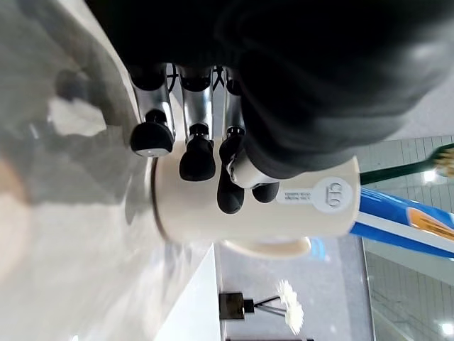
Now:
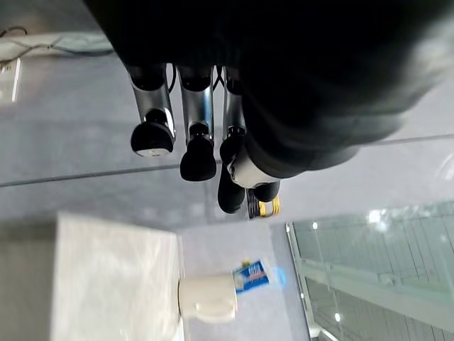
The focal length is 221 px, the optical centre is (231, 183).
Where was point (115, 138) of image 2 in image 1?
hidden
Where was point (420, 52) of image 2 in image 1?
on the gripper
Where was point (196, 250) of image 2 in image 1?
hidden
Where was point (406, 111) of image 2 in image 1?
on the gripper
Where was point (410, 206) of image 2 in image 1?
out of view
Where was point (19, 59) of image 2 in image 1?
out of view
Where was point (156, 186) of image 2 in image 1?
hidden
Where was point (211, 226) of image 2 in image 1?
hidden
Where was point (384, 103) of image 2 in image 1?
on the gripper
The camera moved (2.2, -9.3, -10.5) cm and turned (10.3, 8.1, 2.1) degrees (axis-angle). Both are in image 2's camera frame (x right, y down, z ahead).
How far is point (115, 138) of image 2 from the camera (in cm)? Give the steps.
In image 1: hidden, so can't triangulate
Estimated depth ≈ 66.7 cm
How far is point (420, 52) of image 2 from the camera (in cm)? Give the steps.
In image 1: it moves with the camera, so can't triangulate
Estimated depth ≈ 3.8 cm
